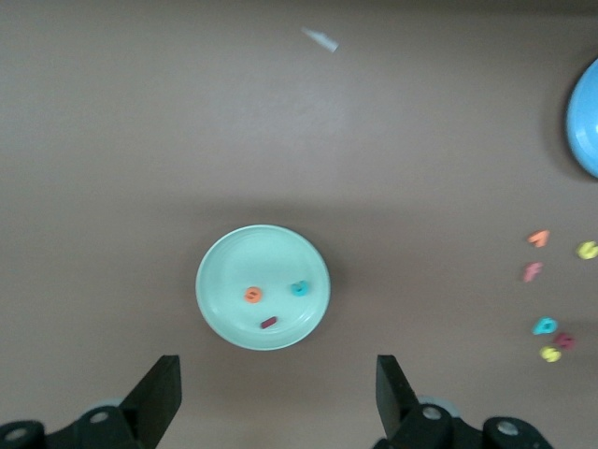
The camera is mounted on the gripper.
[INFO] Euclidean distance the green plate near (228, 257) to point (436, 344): 364mm.
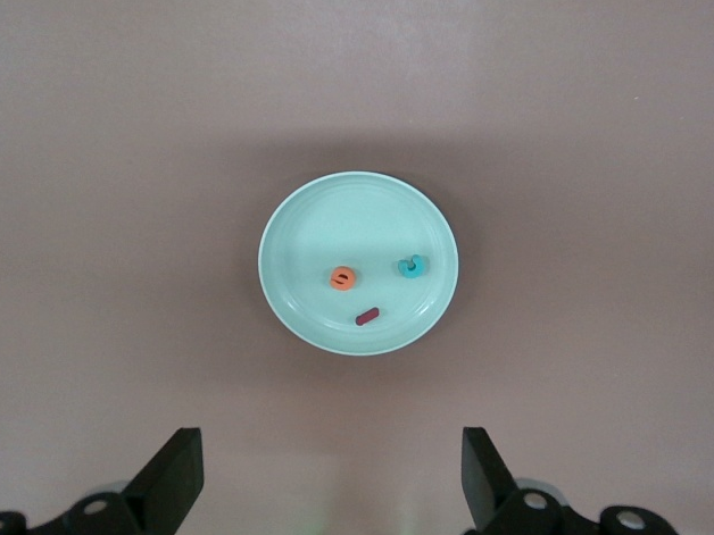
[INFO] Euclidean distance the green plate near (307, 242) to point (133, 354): 256mm.
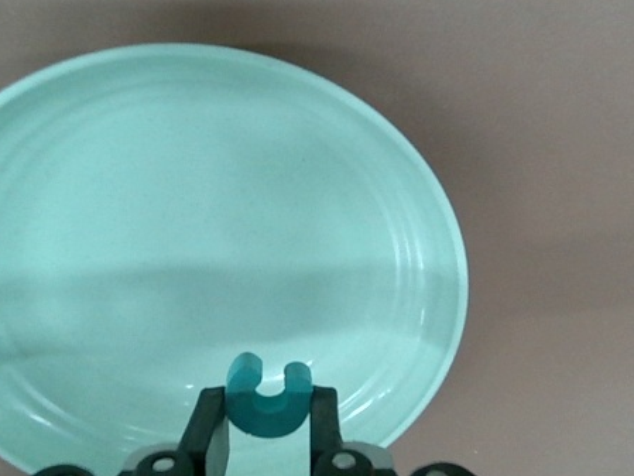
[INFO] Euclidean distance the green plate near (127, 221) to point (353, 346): 104mm.
